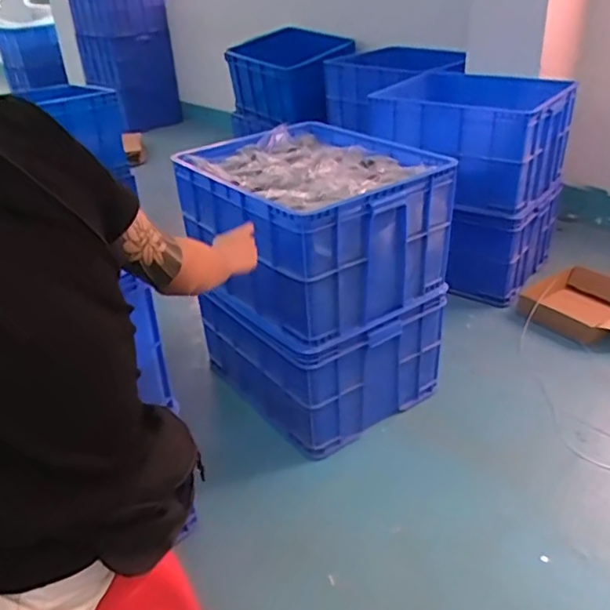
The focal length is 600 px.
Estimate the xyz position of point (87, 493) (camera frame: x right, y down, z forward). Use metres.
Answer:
(-0.226, 0.195, 0.619)

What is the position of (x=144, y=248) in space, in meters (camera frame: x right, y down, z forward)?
(-0.190, -0.066, 0.708)

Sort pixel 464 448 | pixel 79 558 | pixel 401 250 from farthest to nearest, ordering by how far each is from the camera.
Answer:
1. pixel 464 448
2. pixel 401 250
3. pixel 79 558

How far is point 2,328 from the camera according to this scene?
0.50 m

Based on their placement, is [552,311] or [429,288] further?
[552,311]

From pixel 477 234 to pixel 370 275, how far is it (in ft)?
2.22

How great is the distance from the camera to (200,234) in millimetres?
1610

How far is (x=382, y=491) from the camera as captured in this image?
145.3 centimetres

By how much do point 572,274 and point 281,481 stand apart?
127.3cm

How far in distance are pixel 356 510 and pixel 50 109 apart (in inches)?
76.43

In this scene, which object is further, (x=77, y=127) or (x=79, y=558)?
(x=77, y=127)

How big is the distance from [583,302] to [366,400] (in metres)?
0.93

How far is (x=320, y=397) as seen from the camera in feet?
4.74

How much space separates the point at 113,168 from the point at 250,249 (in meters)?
1.75

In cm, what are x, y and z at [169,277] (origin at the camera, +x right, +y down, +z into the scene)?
(-16.8, -3.5, 74.4)

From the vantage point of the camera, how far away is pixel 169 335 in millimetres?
1855

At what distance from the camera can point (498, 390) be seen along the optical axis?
1734 mm

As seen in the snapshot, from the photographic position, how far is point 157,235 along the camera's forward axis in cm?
72.7

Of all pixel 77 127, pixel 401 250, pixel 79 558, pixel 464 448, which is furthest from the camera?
pixel 77 127

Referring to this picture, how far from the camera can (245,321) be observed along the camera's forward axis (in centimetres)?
154.1

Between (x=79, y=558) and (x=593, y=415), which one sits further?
(x=593, y=415)

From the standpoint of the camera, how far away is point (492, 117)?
177.9 centimetres

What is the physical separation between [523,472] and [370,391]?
0.43 metres
